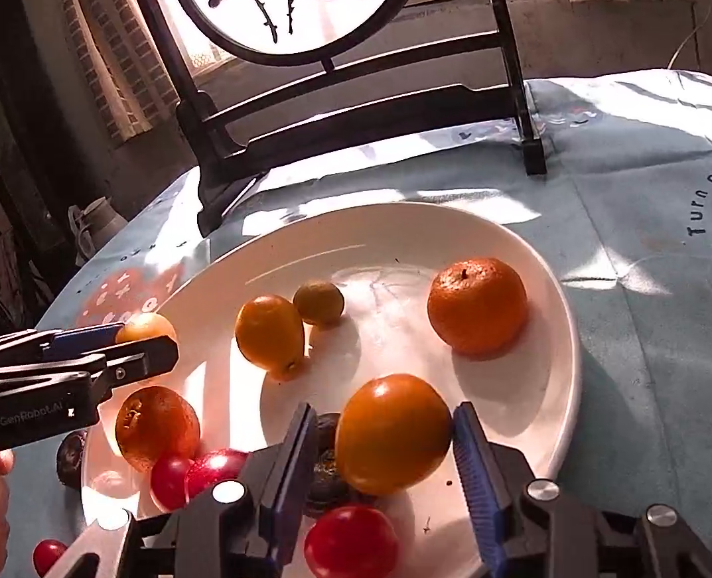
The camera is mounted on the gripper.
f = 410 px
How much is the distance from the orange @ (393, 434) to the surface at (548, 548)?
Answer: 0.055 m.
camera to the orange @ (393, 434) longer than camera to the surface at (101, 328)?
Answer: No.
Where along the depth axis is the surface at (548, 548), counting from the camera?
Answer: 0.055 m.
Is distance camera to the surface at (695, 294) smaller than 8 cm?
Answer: No.
